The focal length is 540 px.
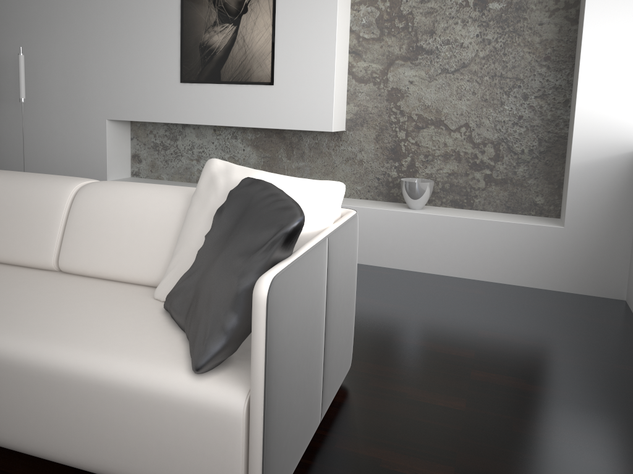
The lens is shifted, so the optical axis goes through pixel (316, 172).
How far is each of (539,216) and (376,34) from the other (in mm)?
1612

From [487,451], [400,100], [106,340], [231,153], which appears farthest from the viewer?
[231,153]

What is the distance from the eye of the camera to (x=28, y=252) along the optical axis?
83.7 inches

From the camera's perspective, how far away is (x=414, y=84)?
3670mm

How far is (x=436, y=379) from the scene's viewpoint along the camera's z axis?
2.12 metres

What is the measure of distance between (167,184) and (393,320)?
2.28 metres

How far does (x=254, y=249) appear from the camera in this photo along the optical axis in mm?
1393

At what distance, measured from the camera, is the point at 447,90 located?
3.60 metres

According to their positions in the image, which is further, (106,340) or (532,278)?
(532,278)

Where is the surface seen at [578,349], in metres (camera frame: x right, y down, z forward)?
(1.18, 0.80, 2.45)

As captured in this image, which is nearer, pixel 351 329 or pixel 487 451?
pixel 487 451

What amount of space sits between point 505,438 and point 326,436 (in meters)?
0.58

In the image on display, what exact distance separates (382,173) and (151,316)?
2.38 meters

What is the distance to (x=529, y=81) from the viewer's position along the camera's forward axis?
11.2 feet

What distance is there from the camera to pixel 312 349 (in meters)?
1.53

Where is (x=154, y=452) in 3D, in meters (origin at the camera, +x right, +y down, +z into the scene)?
(-0.40, 0.69, 1.34)

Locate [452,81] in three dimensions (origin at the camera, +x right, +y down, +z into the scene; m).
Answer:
(0.90, -0.59, 3.58)

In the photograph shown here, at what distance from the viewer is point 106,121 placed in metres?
4.24

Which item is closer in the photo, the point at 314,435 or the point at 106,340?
the point at 106,340

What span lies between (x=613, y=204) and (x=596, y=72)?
0.75 m

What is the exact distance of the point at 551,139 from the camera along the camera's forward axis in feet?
11.2

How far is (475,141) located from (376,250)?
3.19 feet

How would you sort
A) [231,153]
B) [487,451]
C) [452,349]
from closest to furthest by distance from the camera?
1. [487,451]
2. [452,349]
3. [231,153]
